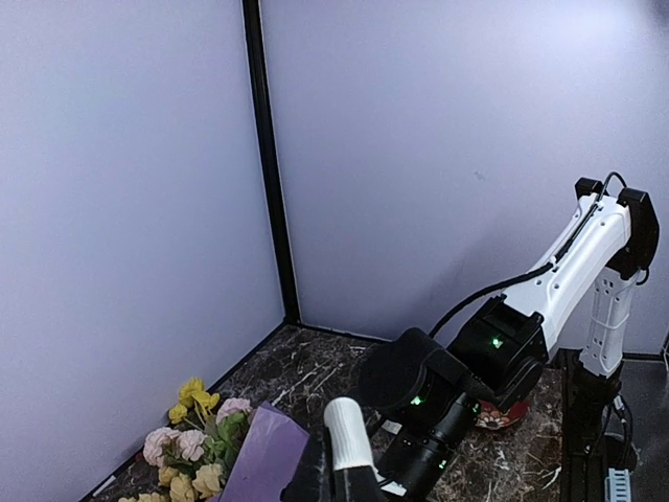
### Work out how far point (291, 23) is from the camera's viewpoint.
73.0 cm

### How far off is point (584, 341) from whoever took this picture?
66.3 cm

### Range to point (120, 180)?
54.4 cm

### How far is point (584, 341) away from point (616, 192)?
34.9 cm

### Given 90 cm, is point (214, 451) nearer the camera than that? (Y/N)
Y

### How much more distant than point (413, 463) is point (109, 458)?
26.0 cm

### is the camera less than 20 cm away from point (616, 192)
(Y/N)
N

